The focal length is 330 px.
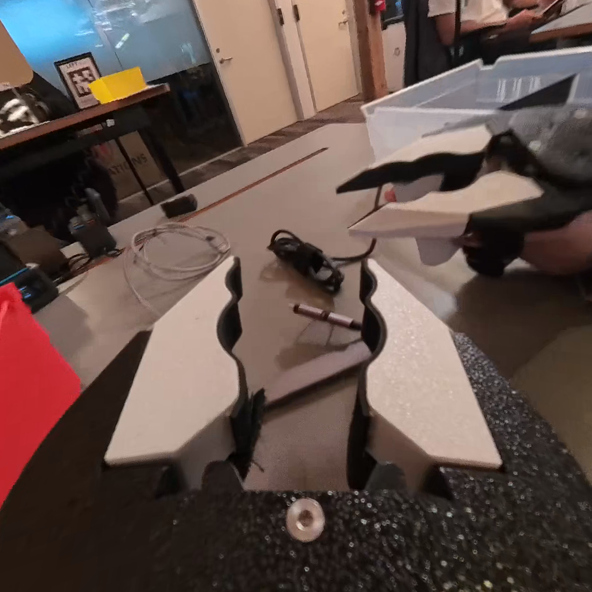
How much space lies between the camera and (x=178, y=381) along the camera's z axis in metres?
0.078

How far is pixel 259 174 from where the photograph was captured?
0.671 meters

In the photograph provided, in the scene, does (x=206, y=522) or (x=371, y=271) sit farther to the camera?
(x=371, y=271)

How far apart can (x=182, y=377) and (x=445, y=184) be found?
0.218 m

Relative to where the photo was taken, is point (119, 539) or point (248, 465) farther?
point (248, 465)

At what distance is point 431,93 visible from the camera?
1.526ft

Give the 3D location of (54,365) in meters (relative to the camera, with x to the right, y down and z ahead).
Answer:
(-0.191, 0.054, 0.262)

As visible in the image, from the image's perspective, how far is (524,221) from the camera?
0.166 meters

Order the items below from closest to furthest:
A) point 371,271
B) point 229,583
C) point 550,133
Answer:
point 229,583
point 371,271
point 550,133

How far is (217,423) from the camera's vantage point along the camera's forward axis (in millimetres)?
69

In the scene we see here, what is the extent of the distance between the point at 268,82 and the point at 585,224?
4686 millimetres

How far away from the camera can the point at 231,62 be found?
371.2cm

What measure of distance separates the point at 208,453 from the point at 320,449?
0.147 meters

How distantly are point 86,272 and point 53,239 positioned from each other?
0.127 metres

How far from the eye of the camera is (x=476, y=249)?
0.232 m

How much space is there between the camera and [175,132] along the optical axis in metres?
3.676

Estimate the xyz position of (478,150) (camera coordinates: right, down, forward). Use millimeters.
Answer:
(112, -89, 197)

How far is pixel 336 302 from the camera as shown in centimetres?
29.9

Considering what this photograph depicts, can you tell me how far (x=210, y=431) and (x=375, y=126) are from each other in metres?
0.459

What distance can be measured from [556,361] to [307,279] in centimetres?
21.4

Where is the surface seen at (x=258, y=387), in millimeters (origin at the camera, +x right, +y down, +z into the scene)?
(-28, 68, 248)

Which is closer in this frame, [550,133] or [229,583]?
[229,583]

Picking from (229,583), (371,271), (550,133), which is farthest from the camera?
(550,133)
